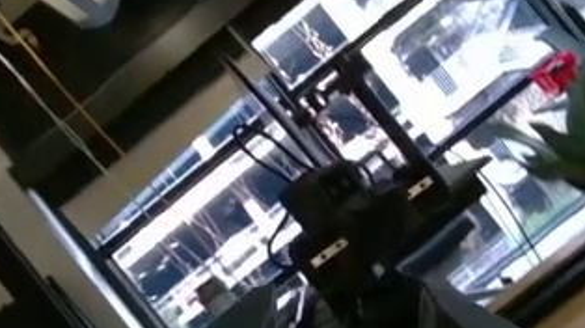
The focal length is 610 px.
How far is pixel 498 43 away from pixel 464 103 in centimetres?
41.5

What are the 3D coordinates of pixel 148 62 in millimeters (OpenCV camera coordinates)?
(-917, -640, 3897)

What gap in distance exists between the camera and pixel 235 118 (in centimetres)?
396.3

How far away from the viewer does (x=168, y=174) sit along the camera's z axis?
400.5 centimetres

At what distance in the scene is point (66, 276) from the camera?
3817mm

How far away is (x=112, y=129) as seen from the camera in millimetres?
4041

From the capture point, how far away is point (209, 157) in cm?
396.5

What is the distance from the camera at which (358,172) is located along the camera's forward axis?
66.6cm

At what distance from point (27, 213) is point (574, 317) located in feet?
12.348

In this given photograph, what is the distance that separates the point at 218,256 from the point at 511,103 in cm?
209.9

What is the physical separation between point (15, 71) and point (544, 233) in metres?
3.483

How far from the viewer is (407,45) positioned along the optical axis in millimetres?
3866

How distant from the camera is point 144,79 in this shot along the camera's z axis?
3.902m

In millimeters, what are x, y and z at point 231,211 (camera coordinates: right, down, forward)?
(-397, 317, 3967)

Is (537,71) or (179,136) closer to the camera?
(537,71)

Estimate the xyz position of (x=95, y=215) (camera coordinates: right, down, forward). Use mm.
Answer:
(-1325, 349, 4059)

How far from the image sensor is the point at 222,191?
397.1 centimetres

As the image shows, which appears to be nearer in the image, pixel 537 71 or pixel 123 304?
pixel 537 71

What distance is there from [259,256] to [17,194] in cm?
160.7

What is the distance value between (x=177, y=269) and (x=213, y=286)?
264mm

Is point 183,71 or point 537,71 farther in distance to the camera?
point 183,71
